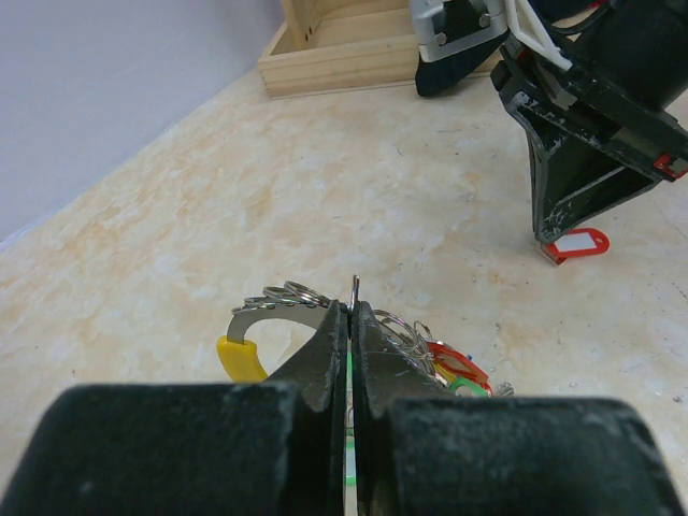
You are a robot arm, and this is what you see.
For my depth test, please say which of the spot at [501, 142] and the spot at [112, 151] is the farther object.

spot at [112, 151]

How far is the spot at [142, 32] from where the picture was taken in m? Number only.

0.520

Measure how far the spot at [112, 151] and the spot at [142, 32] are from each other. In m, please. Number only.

0.153

